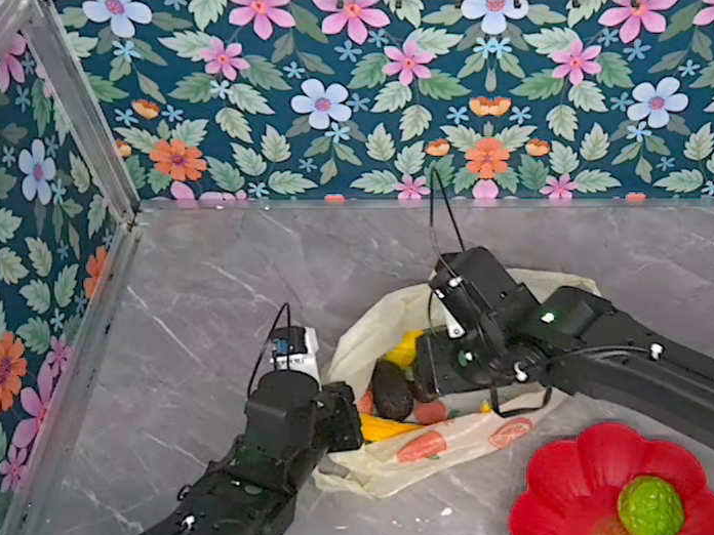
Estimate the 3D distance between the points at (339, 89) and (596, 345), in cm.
66.4
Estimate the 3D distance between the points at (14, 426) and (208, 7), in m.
0.607
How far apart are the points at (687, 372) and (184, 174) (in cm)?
93.0
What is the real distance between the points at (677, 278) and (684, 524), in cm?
40.0
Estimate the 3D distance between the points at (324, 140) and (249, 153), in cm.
12.2
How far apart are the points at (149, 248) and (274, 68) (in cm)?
35.4
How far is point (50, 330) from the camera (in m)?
1.066
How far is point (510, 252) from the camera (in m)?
1.166
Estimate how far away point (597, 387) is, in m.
0.601
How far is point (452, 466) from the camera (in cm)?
91.7
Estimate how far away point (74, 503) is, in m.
0.925
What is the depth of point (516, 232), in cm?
120.2
